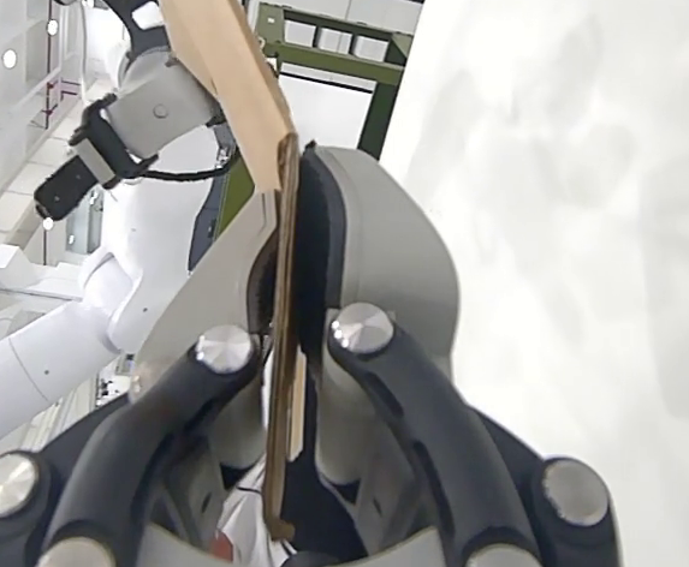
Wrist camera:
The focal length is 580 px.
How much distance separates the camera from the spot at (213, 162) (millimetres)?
Approximately 426 millimetres.
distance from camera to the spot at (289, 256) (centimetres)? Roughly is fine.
Approximately 11 centimetres.
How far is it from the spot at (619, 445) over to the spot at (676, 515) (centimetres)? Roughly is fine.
Approximately 4 centimetres.
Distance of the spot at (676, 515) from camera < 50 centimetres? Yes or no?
Yes.
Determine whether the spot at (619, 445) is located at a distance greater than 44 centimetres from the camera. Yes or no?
No.
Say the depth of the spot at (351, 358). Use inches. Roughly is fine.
Approximately 3 inches.
